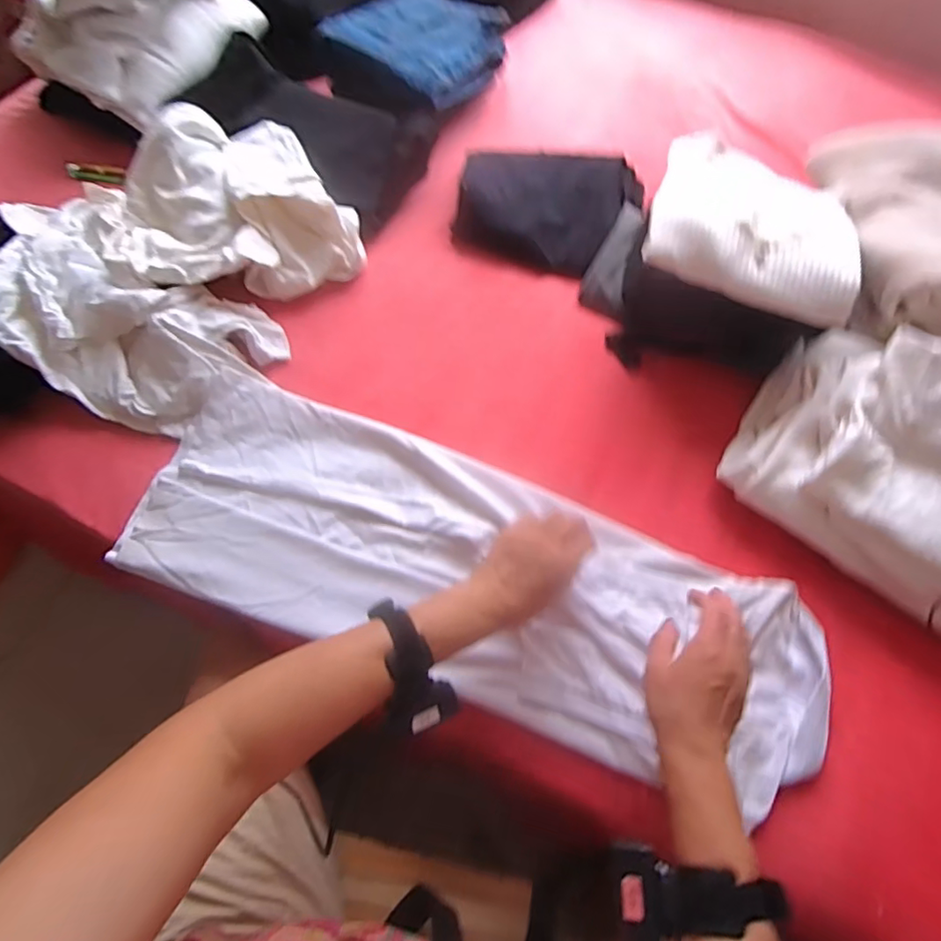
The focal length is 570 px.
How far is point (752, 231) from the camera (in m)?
0.621
